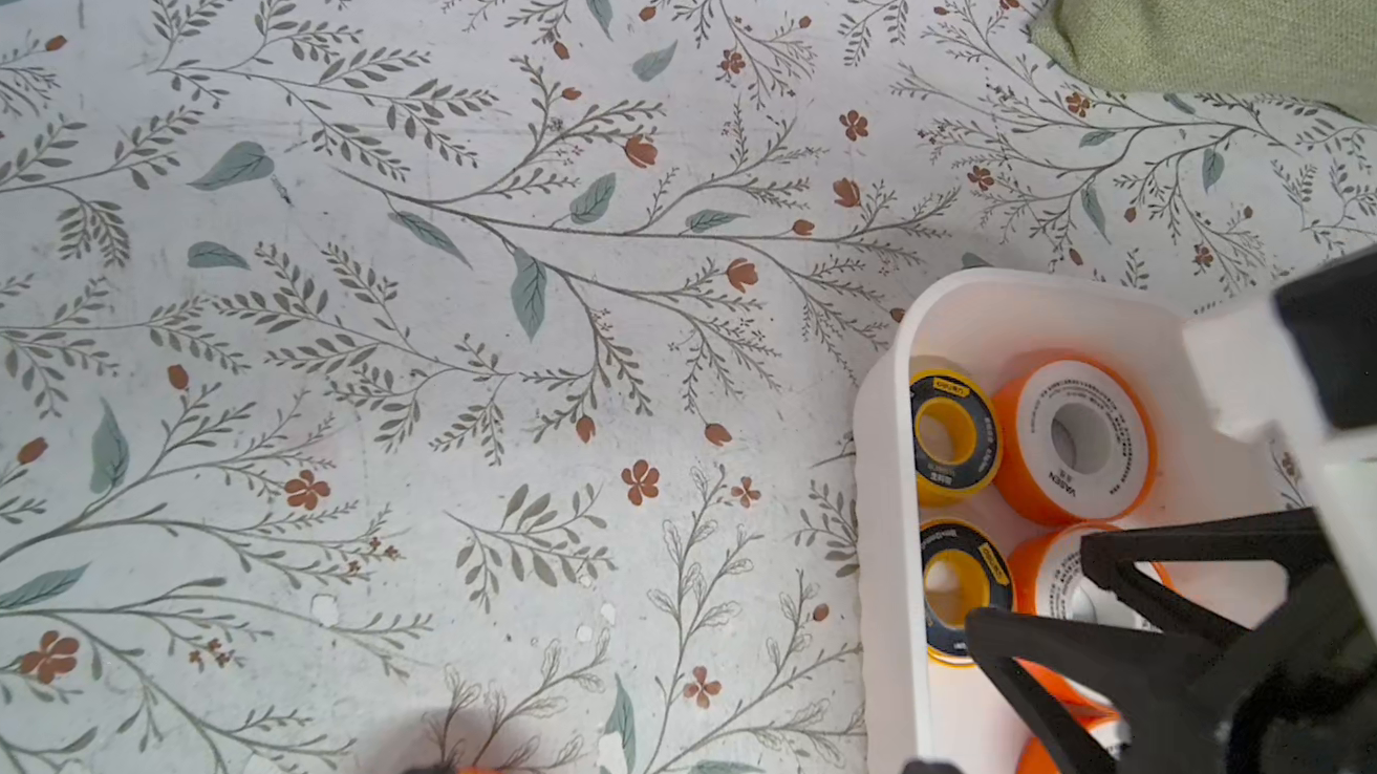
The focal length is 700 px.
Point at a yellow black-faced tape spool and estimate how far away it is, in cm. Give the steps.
Position in the image: (959, 447)
Edge pixels: (952, 371), (961, 500)
Size in the image = √((961 − 952)² + (500 − 371)²) = 129 px
Actual size ≈ 5.3 cm
Distance = focal length × actual size ÷ size in the image = 700 × 5.3 ÷ 129 = 28.8 cm
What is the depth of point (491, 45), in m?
0.33
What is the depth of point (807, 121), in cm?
35.6
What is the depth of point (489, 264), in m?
0.30
